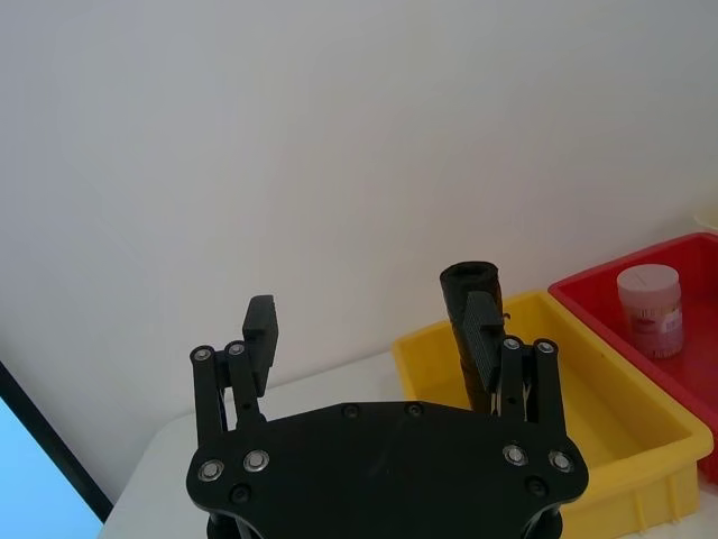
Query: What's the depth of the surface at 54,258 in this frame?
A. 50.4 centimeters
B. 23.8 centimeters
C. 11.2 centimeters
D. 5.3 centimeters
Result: A
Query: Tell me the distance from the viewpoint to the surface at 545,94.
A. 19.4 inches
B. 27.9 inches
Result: A
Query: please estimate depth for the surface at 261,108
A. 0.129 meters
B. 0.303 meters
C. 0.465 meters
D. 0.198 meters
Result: C
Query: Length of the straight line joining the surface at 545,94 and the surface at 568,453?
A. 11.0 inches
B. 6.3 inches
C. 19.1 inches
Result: C
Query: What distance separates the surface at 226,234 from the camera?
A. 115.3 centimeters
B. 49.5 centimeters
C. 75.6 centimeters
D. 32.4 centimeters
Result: B
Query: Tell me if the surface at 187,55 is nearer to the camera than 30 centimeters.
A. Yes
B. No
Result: B
